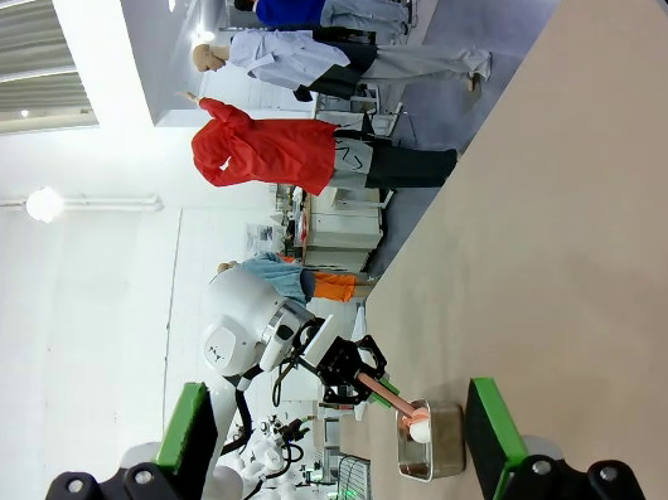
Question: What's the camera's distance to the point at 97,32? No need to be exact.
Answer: About 2.8 m

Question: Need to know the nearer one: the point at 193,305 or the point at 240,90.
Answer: The point at 240,90

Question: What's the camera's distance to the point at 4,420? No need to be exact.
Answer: About 3.6 m

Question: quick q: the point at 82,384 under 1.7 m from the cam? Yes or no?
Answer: No

